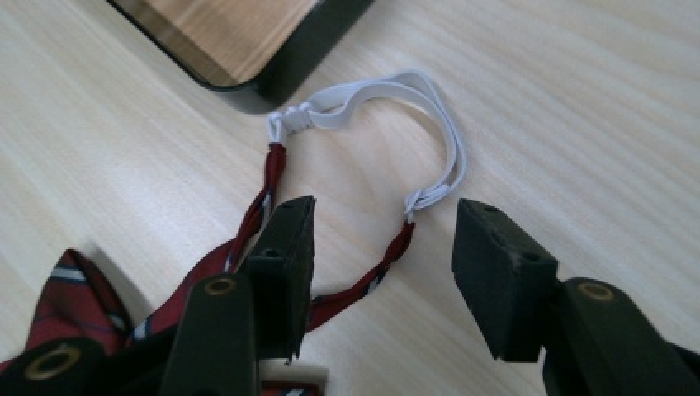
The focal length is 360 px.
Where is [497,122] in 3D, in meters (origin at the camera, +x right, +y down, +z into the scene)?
(0.060, -0.030, 0.145)

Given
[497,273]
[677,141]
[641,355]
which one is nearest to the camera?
[641,355]

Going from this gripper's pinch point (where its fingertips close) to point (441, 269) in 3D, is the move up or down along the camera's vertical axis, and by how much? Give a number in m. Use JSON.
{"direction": "down", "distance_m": 0.022}

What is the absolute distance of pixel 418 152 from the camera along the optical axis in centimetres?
14.8

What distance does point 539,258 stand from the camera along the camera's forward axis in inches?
2.75

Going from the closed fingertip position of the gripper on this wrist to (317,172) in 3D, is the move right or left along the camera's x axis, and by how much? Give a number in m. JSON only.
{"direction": "left", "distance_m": 0.022}

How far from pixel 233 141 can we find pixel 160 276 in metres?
0.067

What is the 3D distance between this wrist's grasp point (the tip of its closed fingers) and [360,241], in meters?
0.037

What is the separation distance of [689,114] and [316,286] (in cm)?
16.0

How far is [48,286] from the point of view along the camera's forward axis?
0.151 metres

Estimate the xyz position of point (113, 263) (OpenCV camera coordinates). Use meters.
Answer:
(-0.106, 0.029, 0.160)

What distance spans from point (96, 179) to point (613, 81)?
8.88 inches

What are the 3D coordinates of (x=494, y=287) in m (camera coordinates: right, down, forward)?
(0.032, 0.020, 0.079)

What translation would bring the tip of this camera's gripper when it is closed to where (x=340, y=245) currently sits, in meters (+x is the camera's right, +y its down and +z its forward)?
(-0.012, 0.013, 0.036)

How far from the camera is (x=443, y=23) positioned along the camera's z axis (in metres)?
0.151

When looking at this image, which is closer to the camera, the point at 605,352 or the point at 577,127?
the point at 605,352

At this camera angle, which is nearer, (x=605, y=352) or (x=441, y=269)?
(x=605, y=352)

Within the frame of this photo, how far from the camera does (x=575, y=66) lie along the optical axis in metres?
0.143

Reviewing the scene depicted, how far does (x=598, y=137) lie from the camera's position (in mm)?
140

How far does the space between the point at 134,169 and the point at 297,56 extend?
0.092 meters

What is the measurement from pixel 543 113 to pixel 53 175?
0.220 metres

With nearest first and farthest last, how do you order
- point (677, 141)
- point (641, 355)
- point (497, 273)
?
1. point (641, 355)
2. point (497, 273)
3. point (677, 141)

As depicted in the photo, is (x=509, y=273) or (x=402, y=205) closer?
(x=509, y=273)

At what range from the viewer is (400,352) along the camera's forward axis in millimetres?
142

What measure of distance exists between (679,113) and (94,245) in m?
0.250

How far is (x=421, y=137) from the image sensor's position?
0.149 metres

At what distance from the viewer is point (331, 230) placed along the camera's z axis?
14.9 centimetres
